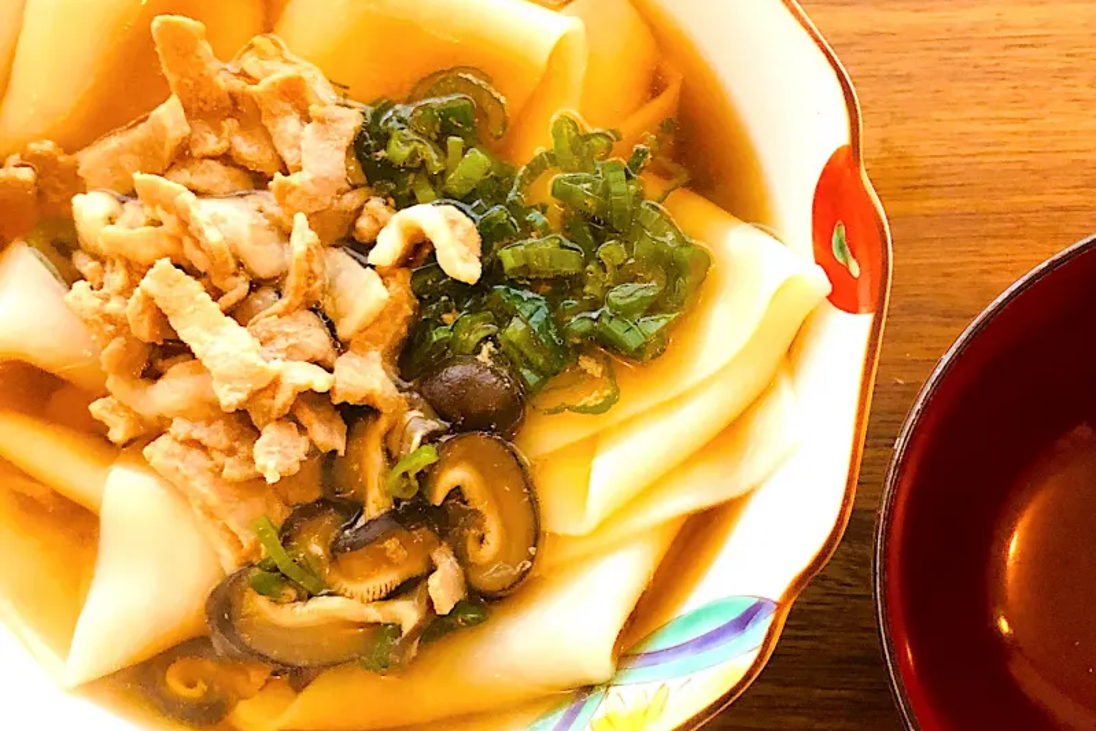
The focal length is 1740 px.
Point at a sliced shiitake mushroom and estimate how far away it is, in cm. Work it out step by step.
Position in the image: (305, 624)
Opposite edges: (211, 624), (423, 624)
Apparent span = 423 − 211 = 212 px
Physical span ≈ 3.8 cm
Depth = focal length × physical span ÷ apparent span = 1740 × 3.8 ÷ 212 = 31.2 cm
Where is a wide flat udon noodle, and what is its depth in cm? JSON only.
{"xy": [484, 656], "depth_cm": 32.1}
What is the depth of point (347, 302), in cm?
31.6
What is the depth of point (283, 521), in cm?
31.7
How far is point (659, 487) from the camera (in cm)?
32.6
